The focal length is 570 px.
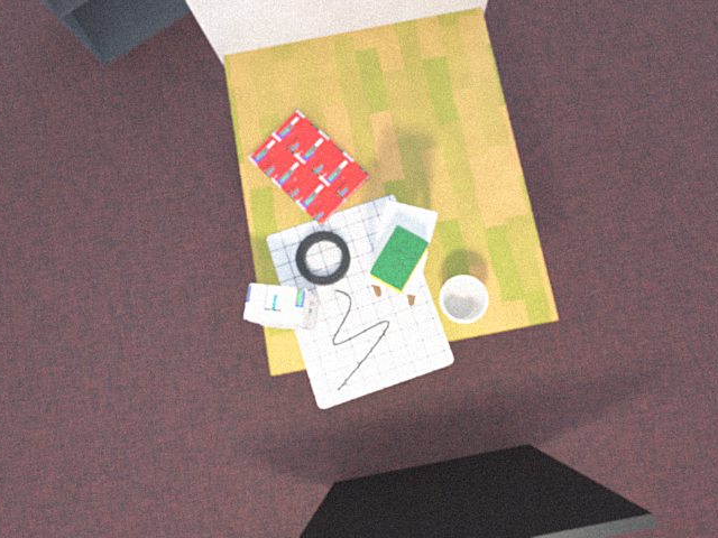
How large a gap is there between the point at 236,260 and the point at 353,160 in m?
0.817

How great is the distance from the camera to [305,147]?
1.201 m

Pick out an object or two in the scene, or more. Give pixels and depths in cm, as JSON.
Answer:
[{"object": "book", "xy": [309, 167], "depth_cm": 119.3}, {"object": "cup", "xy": [463, 299], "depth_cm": 112.9}]

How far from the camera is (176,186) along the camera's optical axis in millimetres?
1942

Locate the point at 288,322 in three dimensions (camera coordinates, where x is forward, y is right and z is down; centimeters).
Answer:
(98.4, -12.0, 9.1)

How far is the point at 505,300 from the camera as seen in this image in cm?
112.6

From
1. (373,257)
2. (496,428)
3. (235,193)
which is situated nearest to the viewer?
(373,257)

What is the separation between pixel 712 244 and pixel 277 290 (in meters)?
1.496

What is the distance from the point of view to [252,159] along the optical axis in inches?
47.45

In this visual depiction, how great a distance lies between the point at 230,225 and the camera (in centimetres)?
190.2

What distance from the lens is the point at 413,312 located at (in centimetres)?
113.6

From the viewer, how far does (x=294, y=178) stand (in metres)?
1.191

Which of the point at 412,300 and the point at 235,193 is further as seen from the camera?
the point at 235,193

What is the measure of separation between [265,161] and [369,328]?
0.413 metres

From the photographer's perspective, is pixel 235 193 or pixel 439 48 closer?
pixel 439 48

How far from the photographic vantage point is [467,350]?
176.8 cm

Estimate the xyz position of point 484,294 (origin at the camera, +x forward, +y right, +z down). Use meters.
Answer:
(1.041, 0.231, 0.047)

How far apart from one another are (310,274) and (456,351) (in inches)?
30.95
